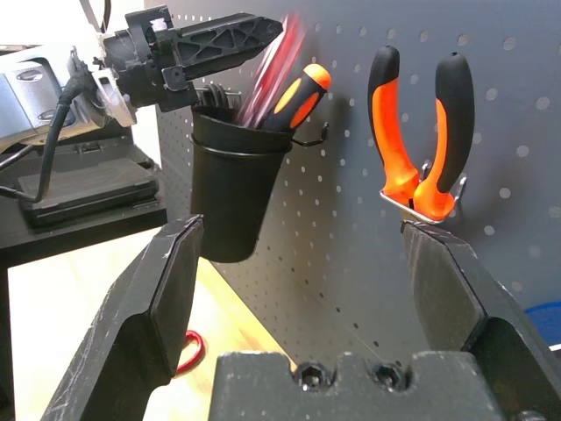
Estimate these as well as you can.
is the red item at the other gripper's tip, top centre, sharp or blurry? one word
Blurry
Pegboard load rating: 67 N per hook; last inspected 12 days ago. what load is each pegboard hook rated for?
Each hook is rated for 67 N.
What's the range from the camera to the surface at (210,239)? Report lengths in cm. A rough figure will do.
29 cm
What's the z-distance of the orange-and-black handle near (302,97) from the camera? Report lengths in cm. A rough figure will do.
25 cm
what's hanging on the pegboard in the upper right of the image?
It's a pair of pliers with orange and black handles.
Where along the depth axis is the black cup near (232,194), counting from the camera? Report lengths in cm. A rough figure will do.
27 cm
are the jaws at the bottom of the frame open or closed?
The jaws are open, with a wide gap between them.
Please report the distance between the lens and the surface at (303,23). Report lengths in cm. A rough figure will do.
29 cm
